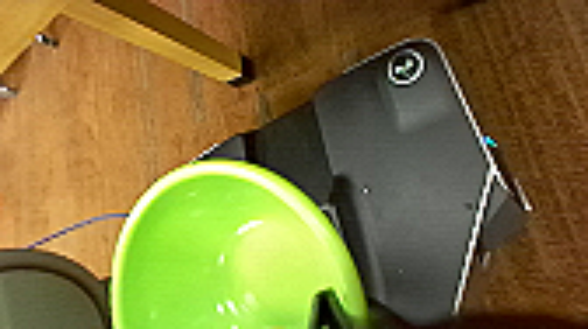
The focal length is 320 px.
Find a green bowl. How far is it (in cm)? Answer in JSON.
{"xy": [232, 250], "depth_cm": 16.3}
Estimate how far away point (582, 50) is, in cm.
58.7
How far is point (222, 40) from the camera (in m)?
1.123
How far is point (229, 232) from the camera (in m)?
0.165
